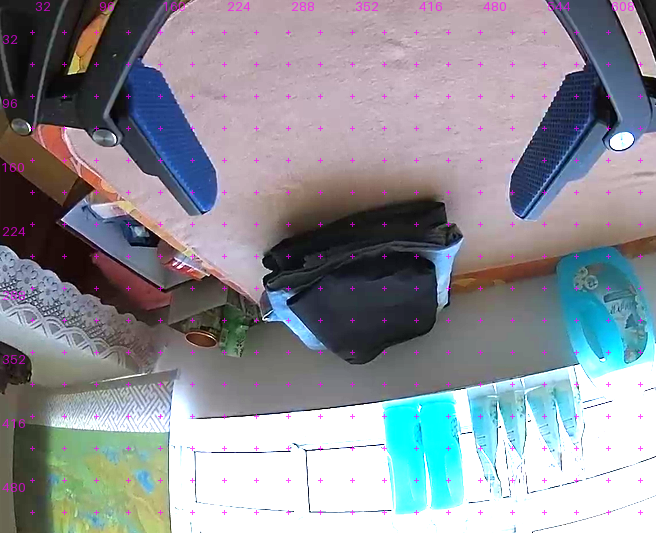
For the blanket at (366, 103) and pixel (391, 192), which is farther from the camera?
Pixel (391, 192)
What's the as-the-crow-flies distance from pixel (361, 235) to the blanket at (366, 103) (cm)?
17.4 cm
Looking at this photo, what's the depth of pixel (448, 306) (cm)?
63.4 cm
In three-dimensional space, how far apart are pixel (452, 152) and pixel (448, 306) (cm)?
36.0 cm
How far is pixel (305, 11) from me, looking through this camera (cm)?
22.5 cm
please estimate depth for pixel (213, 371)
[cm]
77.8 cm
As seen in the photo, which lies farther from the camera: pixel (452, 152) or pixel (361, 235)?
Pixel (361, 235)
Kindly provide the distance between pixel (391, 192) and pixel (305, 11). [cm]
23.4 cm
